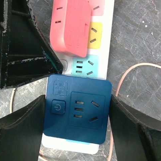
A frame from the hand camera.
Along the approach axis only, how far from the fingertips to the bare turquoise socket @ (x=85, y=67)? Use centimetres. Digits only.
5.0
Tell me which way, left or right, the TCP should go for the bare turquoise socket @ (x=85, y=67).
right
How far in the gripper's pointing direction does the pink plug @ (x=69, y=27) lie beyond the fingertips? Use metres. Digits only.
0.047
